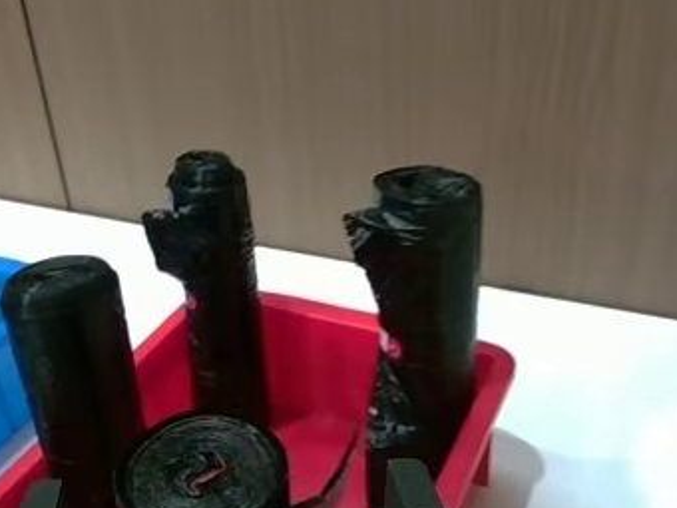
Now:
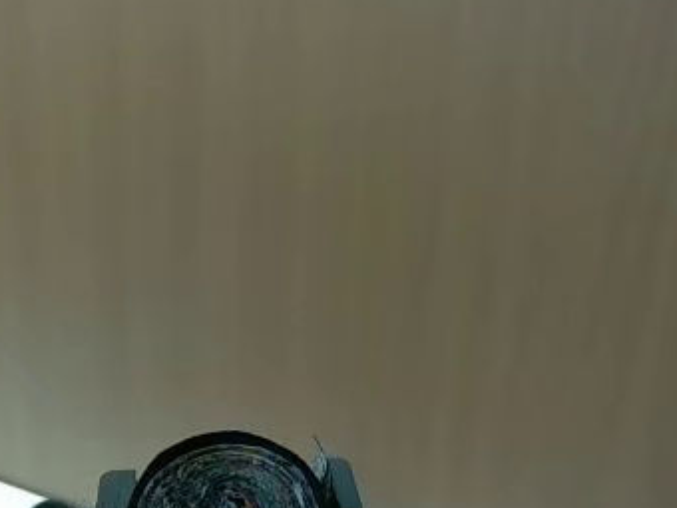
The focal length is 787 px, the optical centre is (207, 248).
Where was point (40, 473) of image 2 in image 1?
hidden
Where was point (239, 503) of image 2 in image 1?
moved
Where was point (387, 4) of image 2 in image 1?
out of view
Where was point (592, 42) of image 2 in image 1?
out of view
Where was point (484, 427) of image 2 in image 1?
out of view
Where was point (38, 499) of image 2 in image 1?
hidden
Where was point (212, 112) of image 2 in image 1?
out of view
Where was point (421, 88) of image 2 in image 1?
out of view
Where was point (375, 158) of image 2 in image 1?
out of view
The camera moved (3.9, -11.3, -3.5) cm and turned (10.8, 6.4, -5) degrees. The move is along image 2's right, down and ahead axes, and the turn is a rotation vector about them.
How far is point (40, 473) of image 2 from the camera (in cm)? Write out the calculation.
In image 1: hidden, so can't triangulate
Estimated depth ~ 69.9 cm
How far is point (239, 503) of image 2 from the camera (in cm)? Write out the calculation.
In image 1: it moved, so can't triangulate
Estimated depth ~ 14.2 cm
